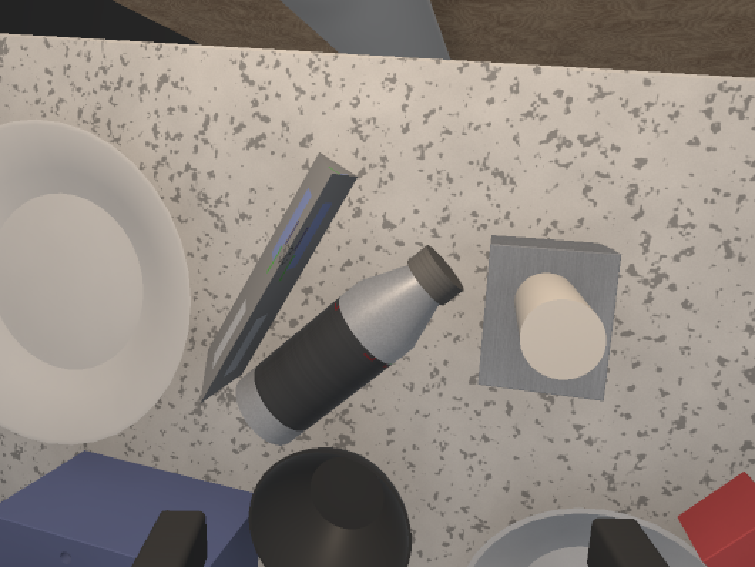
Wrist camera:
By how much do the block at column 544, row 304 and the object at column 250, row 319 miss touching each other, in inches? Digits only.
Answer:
3
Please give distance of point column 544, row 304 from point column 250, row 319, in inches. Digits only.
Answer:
6
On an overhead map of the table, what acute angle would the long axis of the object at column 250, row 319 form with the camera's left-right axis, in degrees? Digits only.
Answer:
58
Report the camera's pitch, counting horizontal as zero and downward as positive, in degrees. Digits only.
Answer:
75
